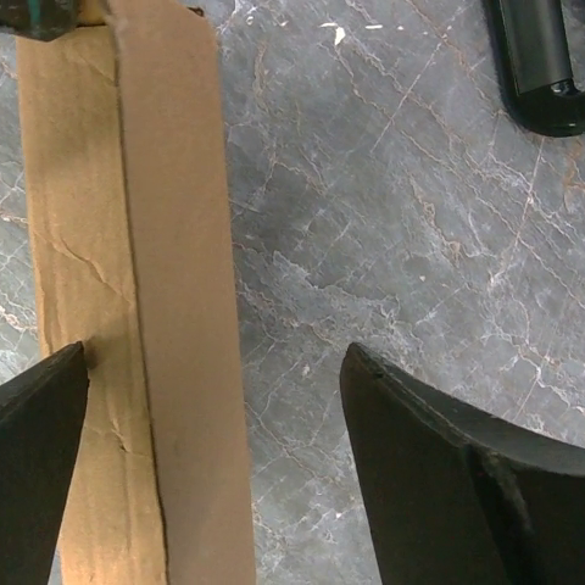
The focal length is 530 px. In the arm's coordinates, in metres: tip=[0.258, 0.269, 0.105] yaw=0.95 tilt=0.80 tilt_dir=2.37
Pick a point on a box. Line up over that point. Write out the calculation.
Box: at (122, 124)
Spot straight below the gripper: (212, 353)
Error right in the image ≈ -0.025 m
Error up in the image ≈ 0.059 m
Image right, in the arm's axes = (cos(yaw), sin(yaw)) = (cos(0.95), sin(0.95)) = (0.582, 0.813)
Image up, in the arm's axes = (-sin(yaw), cos(yaw)) = (-0.813, 0.582)
Move = error right · image right + error up · image up = -0.025 · (0.582, 0.813) + 0.059 · (-0.813, 0.582) = (-0.063, 0.014) m
Target = tip + move = (0.258, 0.269) + (-0.063, 0.014) = (0.195, 0.283) m
Distance to move = √((-0.063)² + 0.014²) = 0.065 m
Lined up already (within 0.02 m)? 0.065 ≥ 0.02, so no
